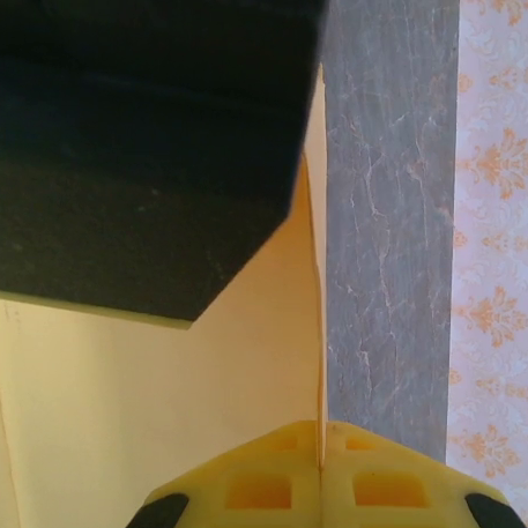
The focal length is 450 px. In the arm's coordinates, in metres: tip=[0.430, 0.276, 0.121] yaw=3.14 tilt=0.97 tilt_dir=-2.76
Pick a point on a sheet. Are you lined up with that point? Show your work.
Sheet: at (158, 393)
Spot straight below the gripper: (101, 358)
Offset right in the picture ≈ 0.014 m
Offset up in the picture ≈ -0.014 m
Picture right, in the arm's axes = (cos(yaw), sin(yaw)) = (cos(3.14), sin(3.14)) = (-1.000, 0.002)
Picture up, in the arm's axes = (-sin(yaw), cos(yaw)) = (-0.002, -1.000)
Move = offset right × picture right + offset up × picture up = 0.014 × (-1.000, 0.002) + (-0.014) × (-0.002, -1.000) = (-0.014, 0.014) m
Goal = tip + move = (0.430, 0.276) + (-0.014, 0.014) = (0.416, 0.290) m
Length of the move = √((-0.014)² + 0.014²) = 0.01980 m
Lined up (within 0.02 m)? 0.01980 < 0.02, so yes
